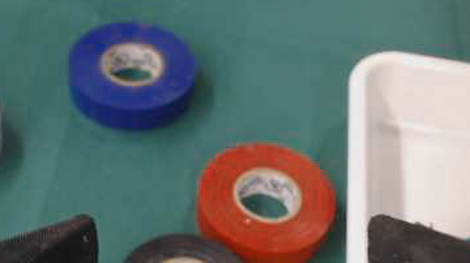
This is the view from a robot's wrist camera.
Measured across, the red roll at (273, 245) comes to 7.3cm.
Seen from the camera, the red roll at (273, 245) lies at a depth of 41.9cm.
